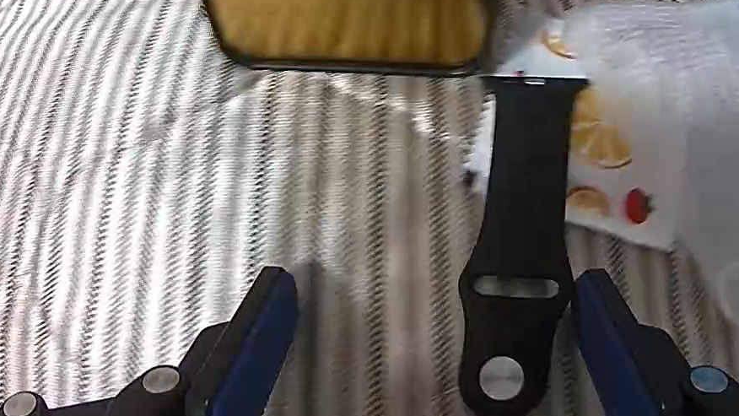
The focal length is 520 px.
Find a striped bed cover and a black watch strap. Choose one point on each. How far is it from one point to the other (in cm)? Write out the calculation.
Striped bed cover: pixel (22, 149), depth ≈ 13.3 cm
Black watch strap: pixel (515, 234), depth ≈ 12.6 cm
Offset in the image plane ≈ 15.9 cm
Depth offset = 13.3 - 12.6 = 0.7 cm
Distance = √(offset in the image plane² + depth offset²) = √(15.9² + 0.7²) = 15.9 cm
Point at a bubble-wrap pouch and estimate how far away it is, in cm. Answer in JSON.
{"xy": [722, 149], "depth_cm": 14.9}
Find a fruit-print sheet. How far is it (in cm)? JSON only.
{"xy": [600, 166], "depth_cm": 14.2}
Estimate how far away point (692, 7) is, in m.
0.178
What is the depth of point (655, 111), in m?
0.154
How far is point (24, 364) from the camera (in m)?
0.102
